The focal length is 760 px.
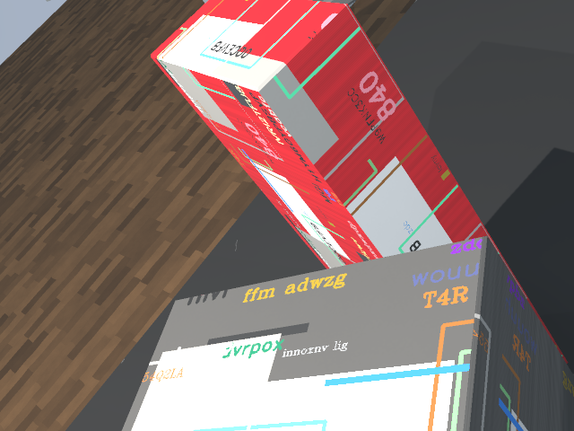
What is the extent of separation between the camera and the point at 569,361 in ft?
1.074

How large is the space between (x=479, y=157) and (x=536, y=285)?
11.0cm

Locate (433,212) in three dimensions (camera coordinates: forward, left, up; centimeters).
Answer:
(26.3, -5.1, 0.1)

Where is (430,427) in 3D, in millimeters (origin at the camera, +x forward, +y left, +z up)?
(141, -26, -39)

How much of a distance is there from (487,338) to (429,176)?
11.0 cm

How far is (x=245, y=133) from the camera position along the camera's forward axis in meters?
0.269

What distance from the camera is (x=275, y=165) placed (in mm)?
272

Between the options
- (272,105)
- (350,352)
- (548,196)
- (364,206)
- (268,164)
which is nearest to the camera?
(350,352)

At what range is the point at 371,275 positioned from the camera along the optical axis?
17.8cm

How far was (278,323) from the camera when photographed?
0.185 meters

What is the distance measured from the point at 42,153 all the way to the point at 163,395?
2.805 metres

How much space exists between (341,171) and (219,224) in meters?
1.572

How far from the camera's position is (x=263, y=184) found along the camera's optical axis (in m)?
0.317

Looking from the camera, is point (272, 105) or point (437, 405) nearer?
point (437, 405)

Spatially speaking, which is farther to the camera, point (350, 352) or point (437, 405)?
point (350, 352)

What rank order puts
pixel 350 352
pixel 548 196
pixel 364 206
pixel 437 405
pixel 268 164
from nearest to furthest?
pixel 437 405, pixel 350 352, pixel 364 206, pixel 268 164, pixel 548 196

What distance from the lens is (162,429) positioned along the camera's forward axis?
182 mm

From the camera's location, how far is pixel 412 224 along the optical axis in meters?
0.259

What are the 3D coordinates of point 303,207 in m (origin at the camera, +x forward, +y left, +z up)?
(0.292, -0.006, 0.003)

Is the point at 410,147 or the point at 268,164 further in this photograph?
the point at 268,164

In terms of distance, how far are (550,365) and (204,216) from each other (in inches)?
66.89

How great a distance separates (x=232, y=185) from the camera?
1.887 m

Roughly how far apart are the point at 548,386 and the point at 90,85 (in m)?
3.065
